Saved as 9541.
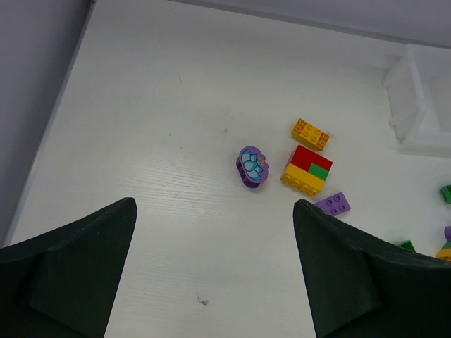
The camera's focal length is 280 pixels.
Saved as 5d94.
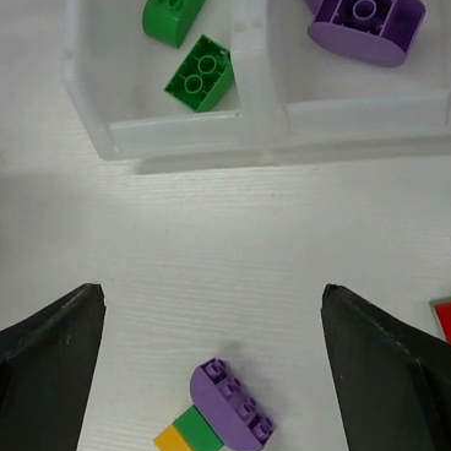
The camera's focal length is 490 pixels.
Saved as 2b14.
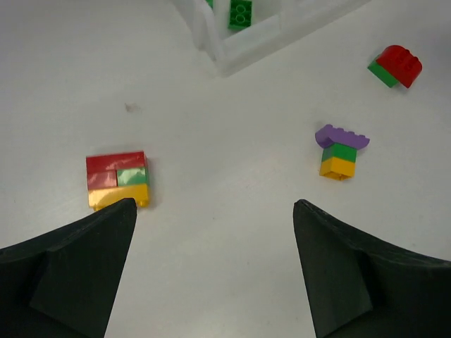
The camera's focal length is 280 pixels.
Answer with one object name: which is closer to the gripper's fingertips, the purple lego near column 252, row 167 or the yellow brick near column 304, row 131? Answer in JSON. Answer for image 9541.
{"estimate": "purple lego"}
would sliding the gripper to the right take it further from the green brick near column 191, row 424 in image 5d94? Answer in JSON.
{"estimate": true}
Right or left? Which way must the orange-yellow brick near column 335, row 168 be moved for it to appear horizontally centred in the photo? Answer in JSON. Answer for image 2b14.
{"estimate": "left"}
